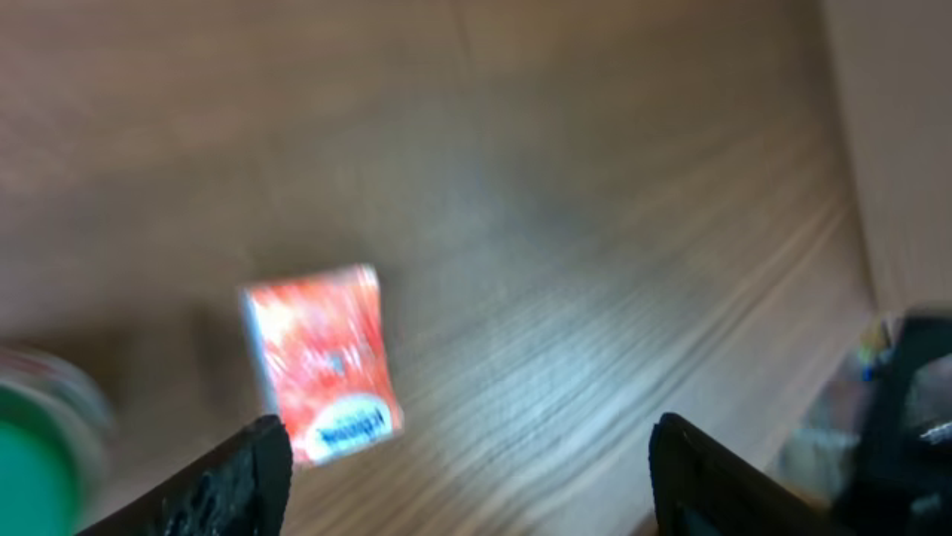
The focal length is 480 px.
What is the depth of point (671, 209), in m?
0.368
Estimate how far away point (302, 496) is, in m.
0.220
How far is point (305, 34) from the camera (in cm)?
22.3
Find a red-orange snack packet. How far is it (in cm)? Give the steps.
Position in the image: (313, 313)
Edge pixels: (307, 277), (342, 455)
Apparent size = sqrt((342 - 307)^2 + (455 - 277)^2) = 181 px
Real size: about 7.5 cm
Distance = focal length * real size / apparent size = 480 * 7.5 / 181 = 19.9 cm
